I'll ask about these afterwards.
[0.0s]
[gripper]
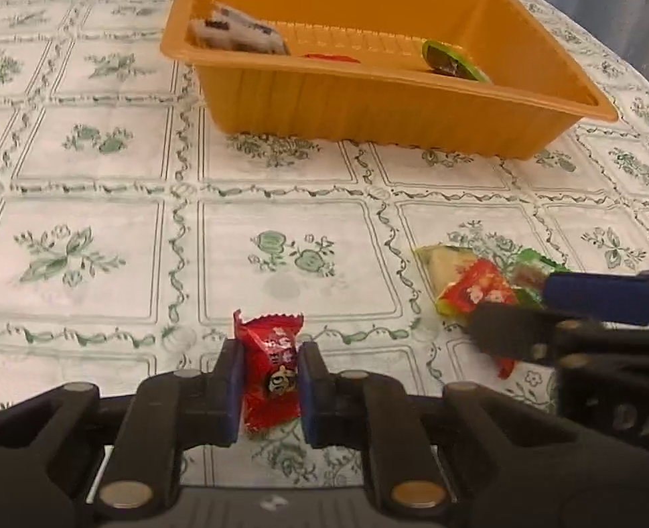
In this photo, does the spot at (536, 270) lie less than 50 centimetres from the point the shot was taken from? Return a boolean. true
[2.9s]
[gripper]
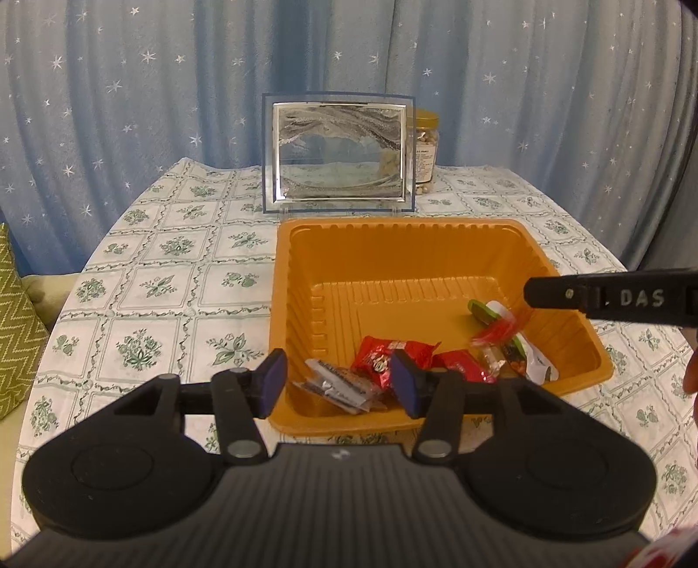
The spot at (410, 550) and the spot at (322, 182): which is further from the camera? the spot at (322, 182)
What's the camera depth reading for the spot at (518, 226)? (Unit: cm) 32.5 centimetres
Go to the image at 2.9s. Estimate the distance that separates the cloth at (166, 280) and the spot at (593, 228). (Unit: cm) 139.8 centimetres
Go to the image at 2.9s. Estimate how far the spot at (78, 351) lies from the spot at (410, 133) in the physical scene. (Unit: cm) 49.8 centimetres
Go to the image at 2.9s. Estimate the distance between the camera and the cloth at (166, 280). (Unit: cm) 33.7 centimetres
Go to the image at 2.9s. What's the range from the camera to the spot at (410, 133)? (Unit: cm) 42.7 centimetres
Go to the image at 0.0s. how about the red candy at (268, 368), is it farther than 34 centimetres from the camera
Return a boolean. false
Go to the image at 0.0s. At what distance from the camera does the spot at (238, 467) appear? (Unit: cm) 15.5 centimetres
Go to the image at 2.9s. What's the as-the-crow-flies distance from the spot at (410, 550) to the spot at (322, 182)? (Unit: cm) 44.0 centimetres
